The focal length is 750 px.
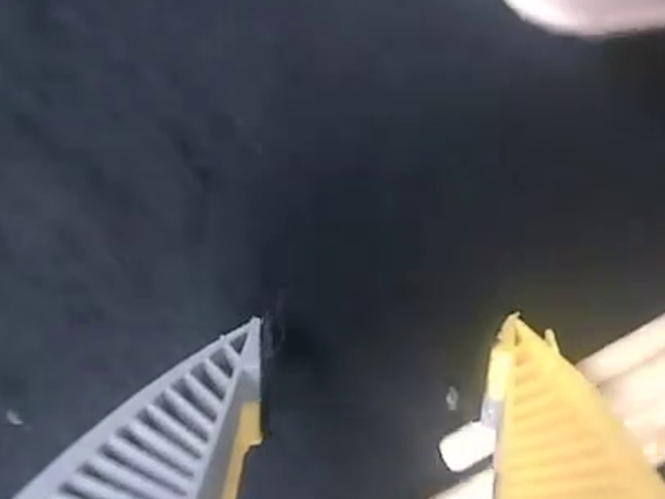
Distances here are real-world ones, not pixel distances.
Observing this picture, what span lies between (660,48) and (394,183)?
0.046 meters

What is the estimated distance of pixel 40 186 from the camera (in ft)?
0.404

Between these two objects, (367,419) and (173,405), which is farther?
(367,419)

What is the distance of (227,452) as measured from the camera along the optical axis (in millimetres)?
104

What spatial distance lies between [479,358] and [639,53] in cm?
5.6

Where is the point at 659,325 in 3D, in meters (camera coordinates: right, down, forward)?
(0.055, 0.013, 0.125)

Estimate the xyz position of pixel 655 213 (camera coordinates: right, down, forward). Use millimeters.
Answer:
(53, -6, 123)

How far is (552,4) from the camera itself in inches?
4.50

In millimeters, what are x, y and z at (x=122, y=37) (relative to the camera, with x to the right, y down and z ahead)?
(-32, -33, 116)

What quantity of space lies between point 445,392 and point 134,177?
0.065m

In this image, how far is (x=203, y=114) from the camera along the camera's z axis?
0.120 m

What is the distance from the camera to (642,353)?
0.126 meters

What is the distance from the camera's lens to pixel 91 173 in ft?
0.402

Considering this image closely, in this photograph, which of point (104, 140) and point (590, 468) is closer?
point (590, 468)

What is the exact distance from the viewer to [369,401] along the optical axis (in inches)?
5.24

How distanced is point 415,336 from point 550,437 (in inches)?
1.35

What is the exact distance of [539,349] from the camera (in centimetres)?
11.7

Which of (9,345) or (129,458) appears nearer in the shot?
(129,458)

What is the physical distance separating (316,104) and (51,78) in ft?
0.137

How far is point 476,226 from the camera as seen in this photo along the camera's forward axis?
0.407 ft

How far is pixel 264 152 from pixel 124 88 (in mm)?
24
